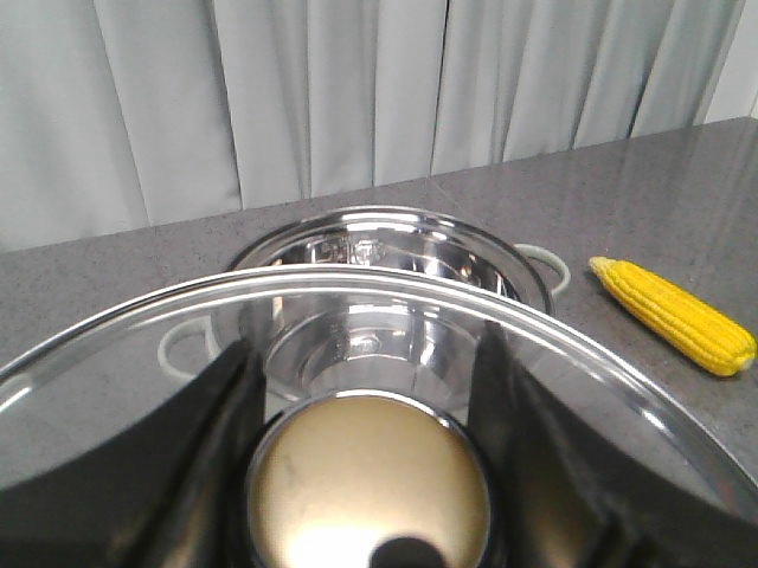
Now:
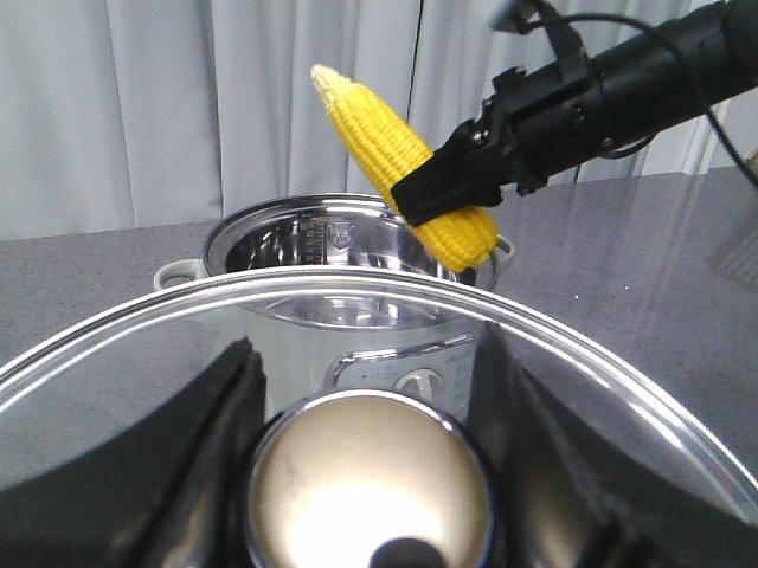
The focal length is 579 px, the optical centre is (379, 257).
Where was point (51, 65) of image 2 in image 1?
[38, 61]
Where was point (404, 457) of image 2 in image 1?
moved
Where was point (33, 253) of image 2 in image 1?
[44, 266]
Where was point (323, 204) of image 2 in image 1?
[352, 219]
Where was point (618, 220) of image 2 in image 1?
[679, 187]
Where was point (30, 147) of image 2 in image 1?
[27, 152]
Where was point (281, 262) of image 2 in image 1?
hidden
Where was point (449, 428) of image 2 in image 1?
moved
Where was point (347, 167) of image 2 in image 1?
[374, 143]
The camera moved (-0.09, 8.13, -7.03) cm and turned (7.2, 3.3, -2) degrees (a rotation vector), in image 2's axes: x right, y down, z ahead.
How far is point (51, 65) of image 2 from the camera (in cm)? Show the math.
Same point in image 1: (38, 61)
Lens distortion: small
Corrected for the turn = (38, 61) rotated by (-7.2, -3.3, 2) degrees = (11, 122)
Disparity in y = 122 - 65 = 57 px
Pixels from centre = 122 - 257 = -135 px
Depth = (focal length * move down - pixels from centre * move ahead) / disparity = (579 * 8.13 - (-135) * (-7.03)) / 57 = (4707.27 - 949.05) / 57 = 3758.22 / 57 = 65.9 cm
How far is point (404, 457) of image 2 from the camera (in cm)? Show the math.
Same point in image 1: it moved, so can't triangulate
Depth: about 9.3 cm
